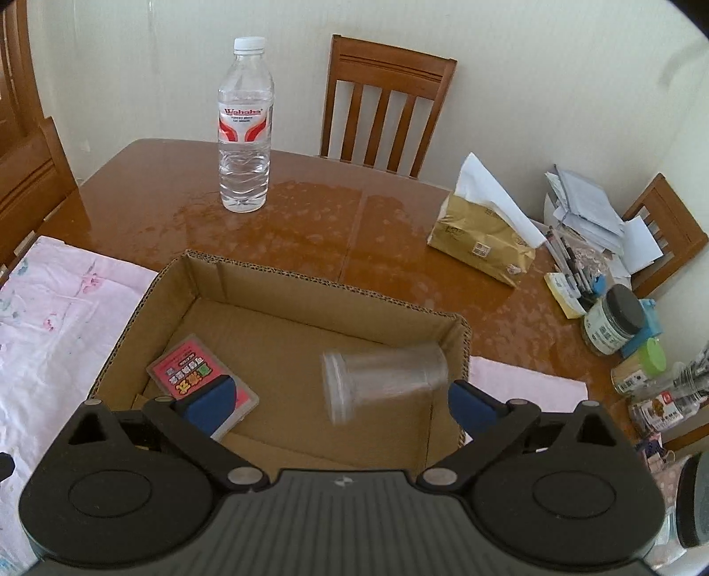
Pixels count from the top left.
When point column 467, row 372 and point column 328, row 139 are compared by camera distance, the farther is point column 328, row 139.
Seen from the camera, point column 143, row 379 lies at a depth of 23.6 centimetres.
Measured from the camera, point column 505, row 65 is 74.7 centimetres away.
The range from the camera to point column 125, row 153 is 47.1 centimetres.
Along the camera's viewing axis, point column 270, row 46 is 83.6 centimetres out.
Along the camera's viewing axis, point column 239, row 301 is 29.7 centimetres out.
